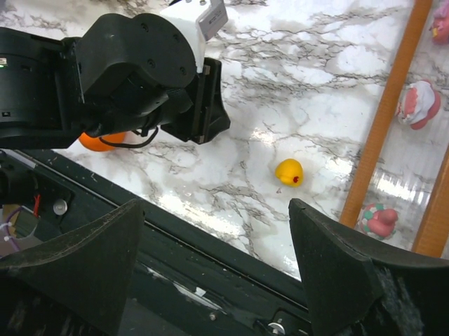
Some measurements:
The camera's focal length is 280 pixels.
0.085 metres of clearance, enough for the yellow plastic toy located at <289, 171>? yep
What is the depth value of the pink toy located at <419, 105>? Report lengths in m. 0.312 metres
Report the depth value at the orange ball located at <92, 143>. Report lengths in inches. 17.3 inches
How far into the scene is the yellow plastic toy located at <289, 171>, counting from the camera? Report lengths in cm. 36.6 centimetres
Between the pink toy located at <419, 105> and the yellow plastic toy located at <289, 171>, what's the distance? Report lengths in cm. 16.7 centimetres
